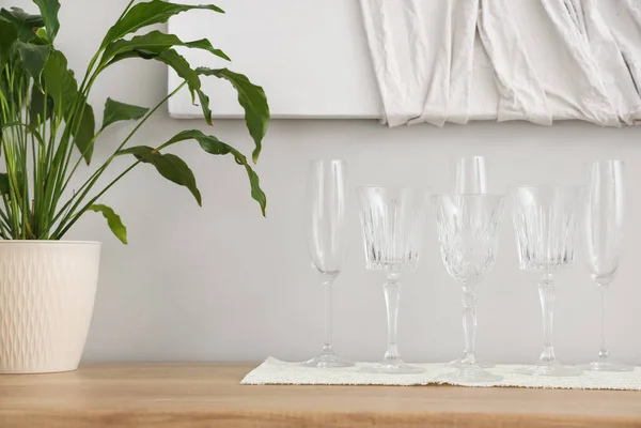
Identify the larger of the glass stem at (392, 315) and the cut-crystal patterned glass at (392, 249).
the cut-crystal patterned glass
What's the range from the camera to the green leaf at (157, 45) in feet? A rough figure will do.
4 feet
